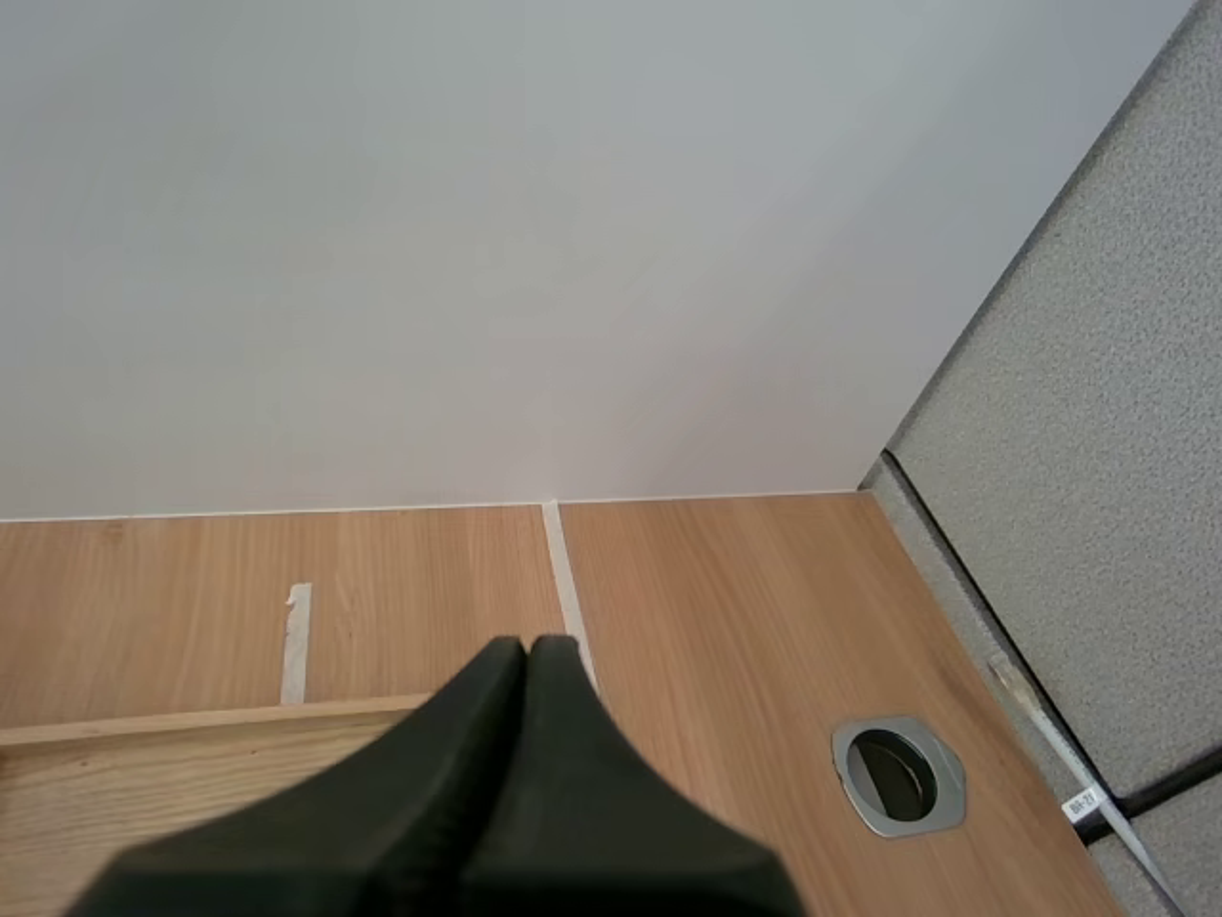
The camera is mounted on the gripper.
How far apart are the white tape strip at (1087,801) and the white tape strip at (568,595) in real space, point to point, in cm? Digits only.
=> 32.1
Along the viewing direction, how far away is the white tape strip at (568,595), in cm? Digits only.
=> 48.6
